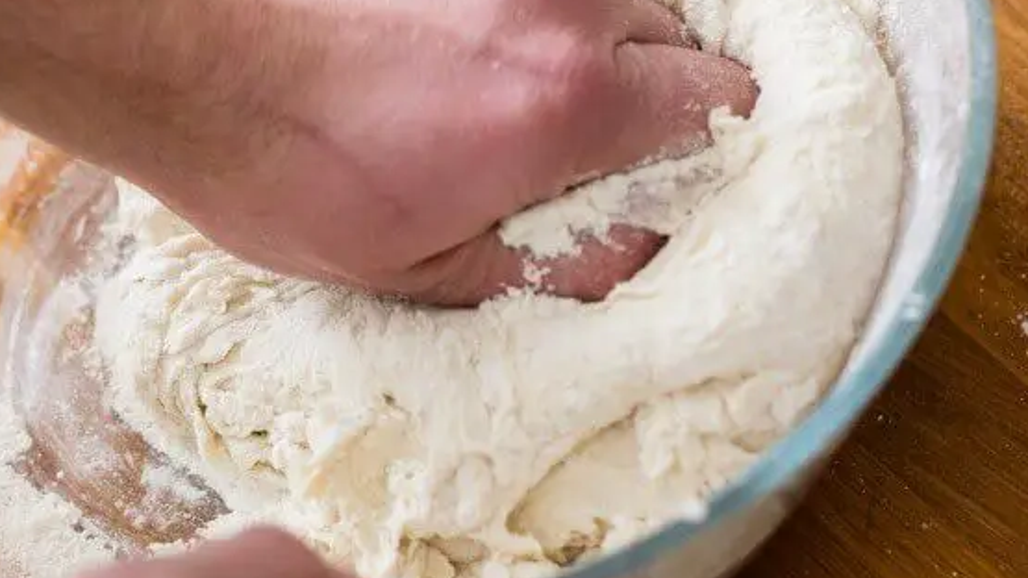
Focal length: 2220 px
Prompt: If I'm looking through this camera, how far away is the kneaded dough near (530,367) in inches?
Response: approx. 19 inches

